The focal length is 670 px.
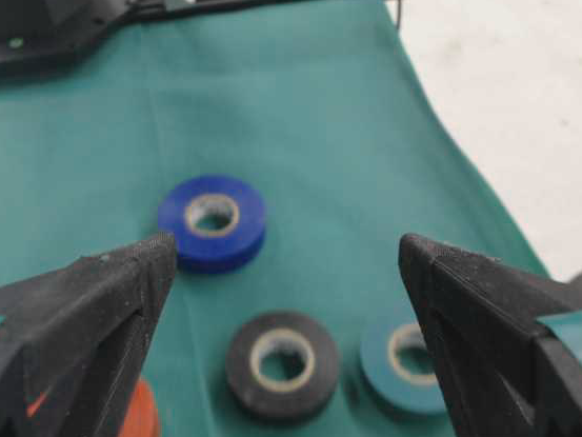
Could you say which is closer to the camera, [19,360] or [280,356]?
[19,360]

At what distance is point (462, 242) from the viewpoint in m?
0.469

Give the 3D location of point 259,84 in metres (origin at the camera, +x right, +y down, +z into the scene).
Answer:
(-0.027, -0.116, 0.579)

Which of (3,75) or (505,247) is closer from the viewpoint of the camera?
(505,247)

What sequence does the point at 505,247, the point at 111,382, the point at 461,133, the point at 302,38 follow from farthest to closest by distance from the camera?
the point at 461,133, the point at 302,38, the point at 505,247, the point at 111,382

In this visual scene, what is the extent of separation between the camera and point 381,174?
0.512 m

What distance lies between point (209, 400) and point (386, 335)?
0.111 meters

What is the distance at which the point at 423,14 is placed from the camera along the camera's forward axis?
2040 millimetres

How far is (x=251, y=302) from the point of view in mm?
436

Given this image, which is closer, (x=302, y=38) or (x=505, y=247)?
(x=505, y=247)

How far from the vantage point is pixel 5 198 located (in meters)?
0.490

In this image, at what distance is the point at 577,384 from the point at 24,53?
572mm

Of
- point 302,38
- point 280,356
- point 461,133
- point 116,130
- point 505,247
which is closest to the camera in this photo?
point 280,356

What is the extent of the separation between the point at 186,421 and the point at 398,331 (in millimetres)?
135

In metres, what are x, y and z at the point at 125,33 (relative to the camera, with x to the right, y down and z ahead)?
(-0.153, -0.172, 0.619)

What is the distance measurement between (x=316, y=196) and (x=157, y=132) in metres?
0.143

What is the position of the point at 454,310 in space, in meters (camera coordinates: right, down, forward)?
(0.033, 0.019, 0.137)

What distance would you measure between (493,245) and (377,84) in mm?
188

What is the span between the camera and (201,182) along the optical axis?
0.479m

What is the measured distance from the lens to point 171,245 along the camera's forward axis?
165 mm

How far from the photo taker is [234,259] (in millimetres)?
442

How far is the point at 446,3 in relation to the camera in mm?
2080

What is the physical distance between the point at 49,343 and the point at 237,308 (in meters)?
0.337
